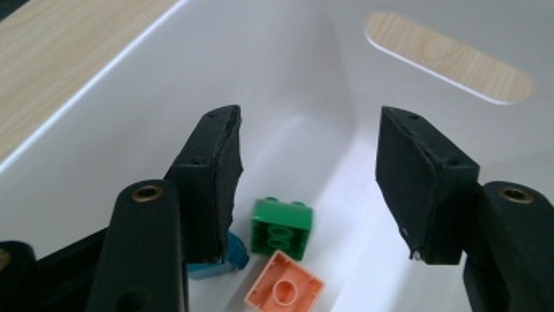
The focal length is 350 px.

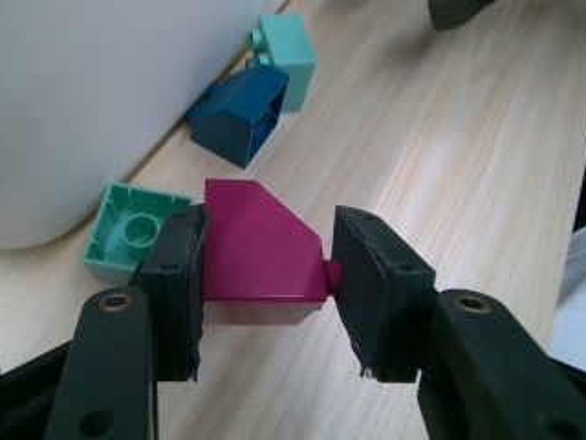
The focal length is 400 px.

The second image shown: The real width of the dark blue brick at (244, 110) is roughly 3.4 cm.
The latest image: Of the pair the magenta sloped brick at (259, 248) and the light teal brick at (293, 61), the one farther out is the light teal brick.
